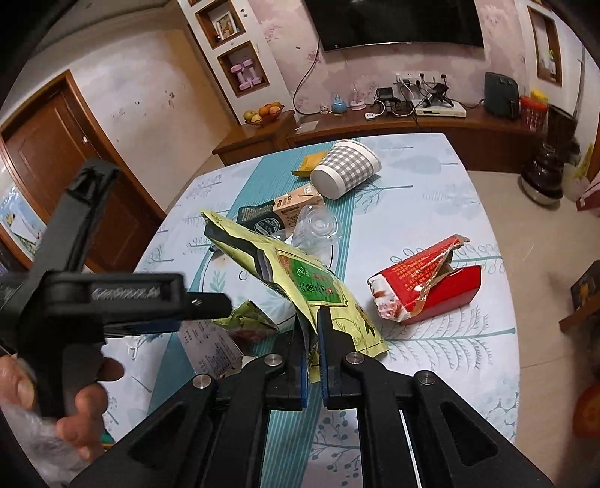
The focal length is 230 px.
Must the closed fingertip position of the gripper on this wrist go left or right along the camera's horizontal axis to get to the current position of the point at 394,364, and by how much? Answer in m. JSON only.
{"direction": "right", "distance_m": 0.072}

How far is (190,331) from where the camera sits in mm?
235

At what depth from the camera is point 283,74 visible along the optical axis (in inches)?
51.76

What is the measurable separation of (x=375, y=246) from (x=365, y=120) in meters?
1.293

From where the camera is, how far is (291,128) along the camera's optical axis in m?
1.403

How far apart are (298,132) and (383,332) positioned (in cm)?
147.3

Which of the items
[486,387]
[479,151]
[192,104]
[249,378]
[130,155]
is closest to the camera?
[249,378]

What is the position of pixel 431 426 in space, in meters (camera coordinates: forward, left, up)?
(0.046, -0.035, -0.049)

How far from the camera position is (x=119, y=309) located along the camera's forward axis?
0.266 feet

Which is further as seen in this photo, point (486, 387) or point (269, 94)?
point (269, 94)

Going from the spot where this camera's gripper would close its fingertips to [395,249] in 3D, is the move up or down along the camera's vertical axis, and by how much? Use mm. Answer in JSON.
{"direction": "up", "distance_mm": 44}

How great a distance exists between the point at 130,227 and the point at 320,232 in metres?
2.404

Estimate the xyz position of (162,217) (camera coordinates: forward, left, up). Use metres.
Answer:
(2.003, 1.520, 0.402)

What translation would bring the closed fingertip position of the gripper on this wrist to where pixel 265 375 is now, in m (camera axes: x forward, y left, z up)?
(-0.057, 0.017, -0.005)

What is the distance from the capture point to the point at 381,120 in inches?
45.78

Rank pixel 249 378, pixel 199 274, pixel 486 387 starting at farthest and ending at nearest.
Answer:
pixel 199 274 > pixel 486 387 > pixel 249 378

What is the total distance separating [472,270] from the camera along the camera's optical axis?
16.4 cm

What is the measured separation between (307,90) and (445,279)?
1769 millimetres

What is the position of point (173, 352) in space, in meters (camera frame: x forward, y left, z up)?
(0.250, 0.183, -0.129)

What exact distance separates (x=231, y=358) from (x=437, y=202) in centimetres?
30.9

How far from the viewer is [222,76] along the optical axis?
1.238 meters

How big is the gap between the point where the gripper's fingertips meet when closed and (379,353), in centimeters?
9.7

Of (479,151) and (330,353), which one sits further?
(479,151)

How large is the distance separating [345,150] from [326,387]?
0.317 metres

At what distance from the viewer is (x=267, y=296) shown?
0.858 ft

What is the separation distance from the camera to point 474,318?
172 millimetres

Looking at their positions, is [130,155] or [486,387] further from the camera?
[130,155]
